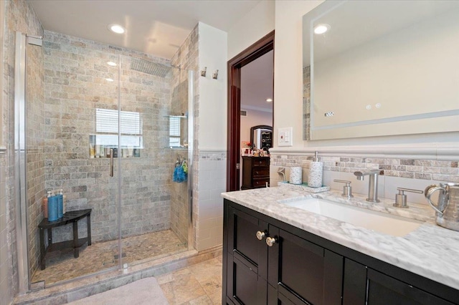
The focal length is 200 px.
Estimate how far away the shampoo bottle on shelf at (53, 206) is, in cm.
207.2
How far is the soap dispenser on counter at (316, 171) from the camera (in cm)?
122.1
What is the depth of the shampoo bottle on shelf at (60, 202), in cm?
215.2
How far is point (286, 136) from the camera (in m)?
1.533
